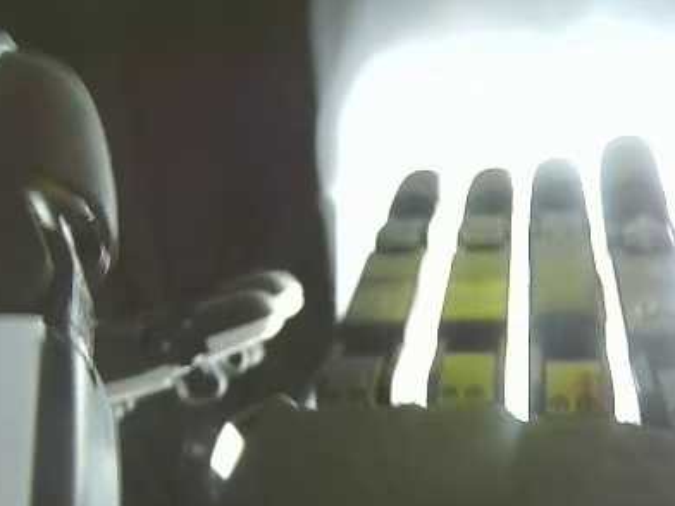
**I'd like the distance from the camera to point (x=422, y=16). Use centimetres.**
It's roughly 48.8 cm from the lens.

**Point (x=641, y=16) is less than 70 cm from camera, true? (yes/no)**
yes

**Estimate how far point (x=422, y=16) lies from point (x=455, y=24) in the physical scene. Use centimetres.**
Estimated: 3.4 cm.

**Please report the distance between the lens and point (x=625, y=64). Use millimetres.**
384 mm or so.

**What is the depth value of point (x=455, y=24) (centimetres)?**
Maybe 46.9 cm.

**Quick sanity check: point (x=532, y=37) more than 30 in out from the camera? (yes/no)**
no

